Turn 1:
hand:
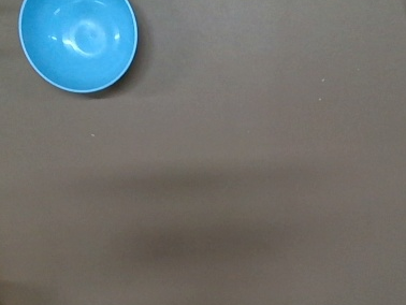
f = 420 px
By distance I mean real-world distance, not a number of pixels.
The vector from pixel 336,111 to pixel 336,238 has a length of 0.18 meters.
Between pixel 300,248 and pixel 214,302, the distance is 0.15 meters.
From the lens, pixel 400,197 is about 0.57 meters away.
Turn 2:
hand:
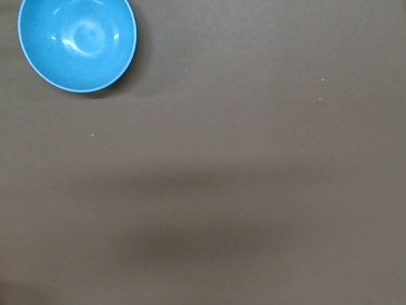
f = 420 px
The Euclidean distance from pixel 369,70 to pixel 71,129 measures 0.39 meters.
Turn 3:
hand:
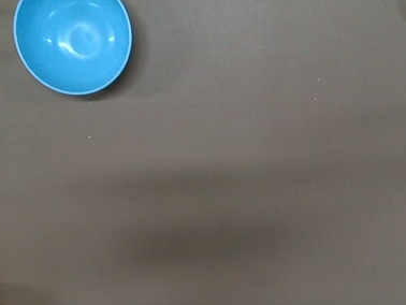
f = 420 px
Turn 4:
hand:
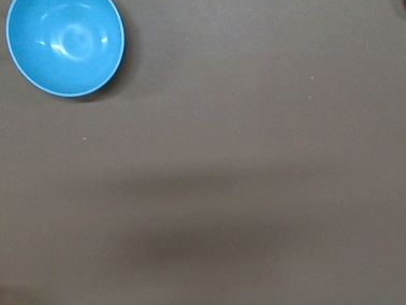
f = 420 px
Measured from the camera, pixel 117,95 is 0.55 meters away.
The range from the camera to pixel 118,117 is 0.55 meters.
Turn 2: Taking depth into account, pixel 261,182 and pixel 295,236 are 0.09 meters apart.
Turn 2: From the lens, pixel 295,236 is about 0.58 meters away.
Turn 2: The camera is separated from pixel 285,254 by 0.58 meters.
